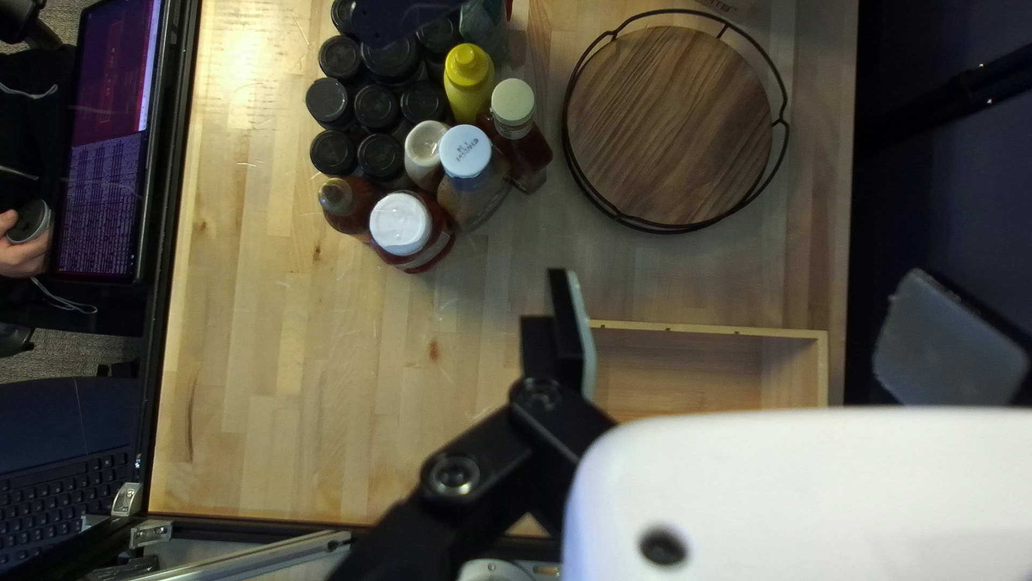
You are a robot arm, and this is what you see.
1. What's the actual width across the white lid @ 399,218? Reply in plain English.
The width across the white lid @ 399,218 works out to 5.5 cm.
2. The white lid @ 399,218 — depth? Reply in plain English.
The image puts the white lid @ 399,218 at a depth of 49.4 cm.
